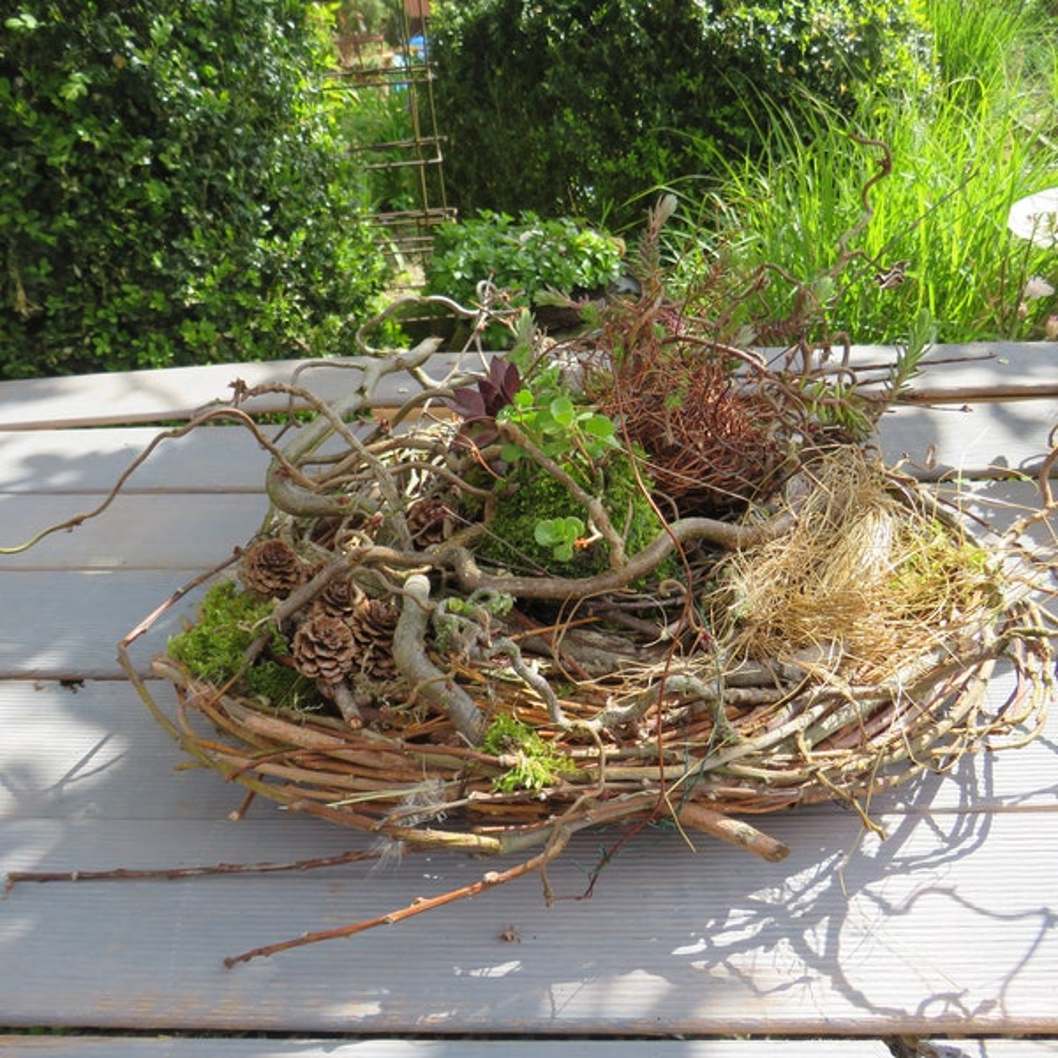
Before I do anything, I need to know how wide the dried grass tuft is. ~15.5 centimetres
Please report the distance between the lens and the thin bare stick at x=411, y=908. ~75.5 centimetres
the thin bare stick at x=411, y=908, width ~0.5 centimetres
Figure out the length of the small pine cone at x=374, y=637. ~4.0 centimetres
